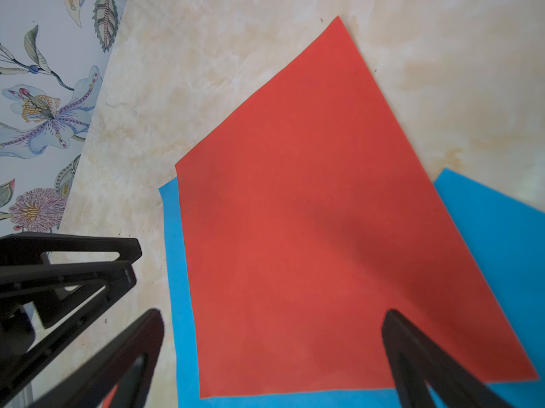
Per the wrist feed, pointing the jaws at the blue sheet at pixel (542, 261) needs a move up.
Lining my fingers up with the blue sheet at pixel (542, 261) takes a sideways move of 100 mm to the right.
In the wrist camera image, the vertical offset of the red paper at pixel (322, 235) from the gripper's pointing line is 8 mm up.
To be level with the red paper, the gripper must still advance 50 mm.
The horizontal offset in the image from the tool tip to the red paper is 28 mm to the right.
